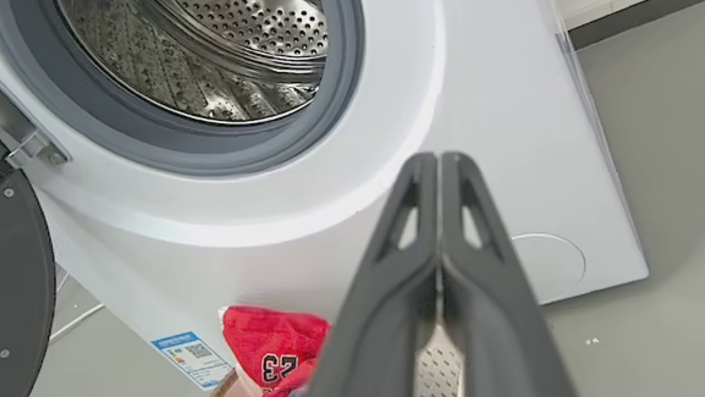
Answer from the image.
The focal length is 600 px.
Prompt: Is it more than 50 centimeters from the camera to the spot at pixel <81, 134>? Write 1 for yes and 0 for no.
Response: 1

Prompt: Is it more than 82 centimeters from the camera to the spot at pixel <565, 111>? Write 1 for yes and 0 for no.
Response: 0

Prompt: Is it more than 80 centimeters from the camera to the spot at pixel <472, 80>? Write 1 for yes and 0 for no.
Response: 0

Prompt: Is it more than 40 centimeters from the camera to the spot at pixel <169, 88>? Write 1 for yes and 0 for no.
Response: 1

